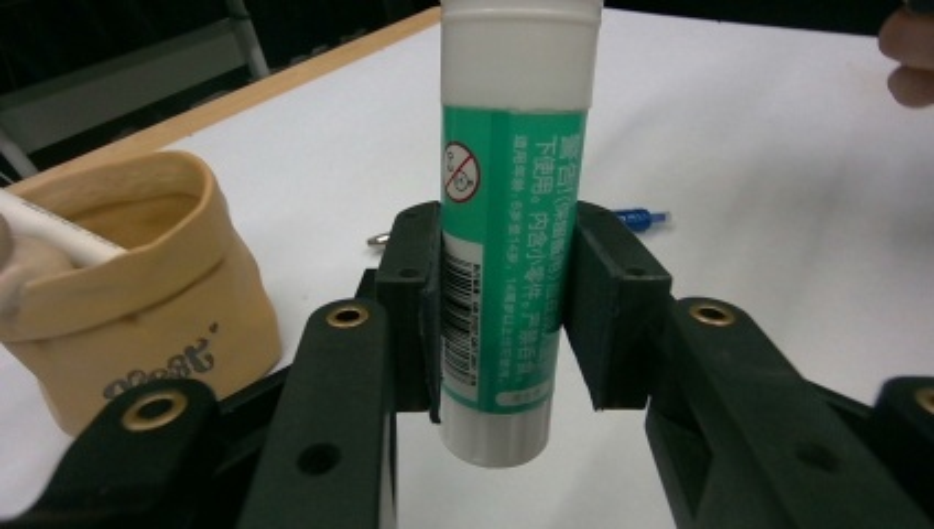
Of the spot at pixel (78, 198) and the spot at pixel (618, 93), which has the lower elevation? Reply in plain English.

The spot at pixel (618, 93) is lower.

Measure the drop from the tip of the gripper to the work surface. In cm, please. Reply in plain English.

The tips are 8.0 cm up.

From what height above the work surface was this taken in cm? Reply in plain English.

The camera is at 15.8 cm.

